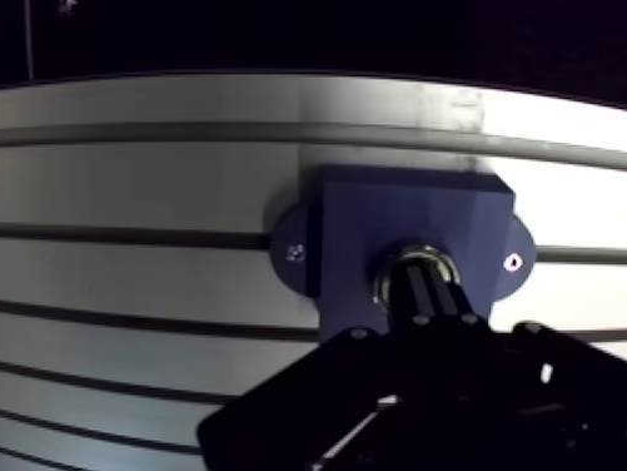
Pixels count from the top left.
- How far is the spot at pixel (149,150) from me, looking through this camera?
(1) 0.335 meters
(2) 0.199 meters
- (2) 0.199 meters
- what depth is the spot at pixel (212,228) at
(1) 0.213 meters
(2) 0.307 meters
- (1) 0.213 meters
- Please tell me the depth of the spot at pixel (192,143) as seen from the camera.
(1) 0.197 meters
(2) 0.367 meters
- (1) 0.197 meters
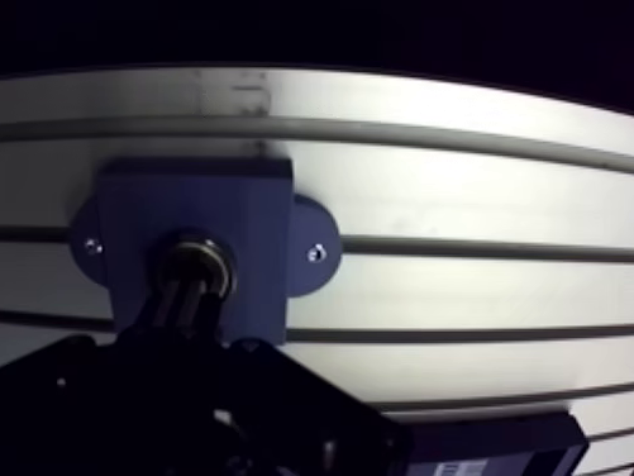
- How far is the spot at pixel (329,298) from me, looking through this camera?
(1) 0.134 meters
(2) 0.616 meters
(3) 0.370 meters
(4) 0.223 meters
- (4) 0.223 meters
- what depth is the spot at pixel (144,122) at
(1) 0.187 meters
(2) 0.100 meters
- (1) 0.187 meters
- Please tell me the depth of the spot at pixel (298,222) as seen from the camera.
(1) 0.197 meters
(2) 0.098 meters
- (1) 0.197 meters
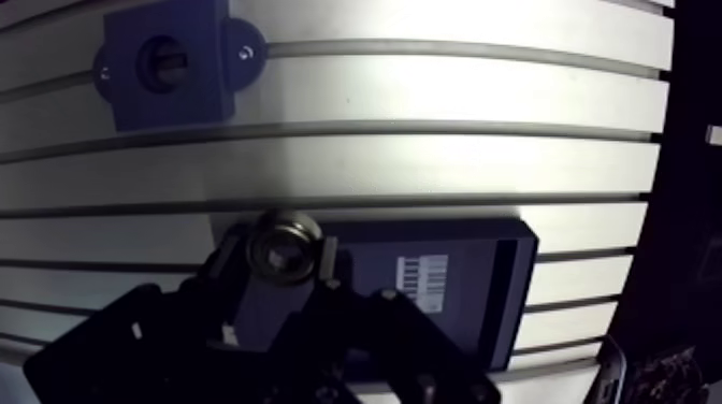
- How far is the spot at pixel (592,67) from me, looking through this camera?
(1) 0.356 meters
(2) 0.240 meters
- (2) 0.240 meters
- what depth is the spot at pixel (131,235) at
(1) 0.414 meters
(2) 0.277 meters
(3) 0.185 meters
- (2) 0.277 meters
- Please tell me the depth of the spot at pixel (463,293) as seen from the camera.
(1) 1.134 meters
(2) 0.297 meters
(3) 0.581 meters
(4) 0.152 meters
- (2) 0.297 meters
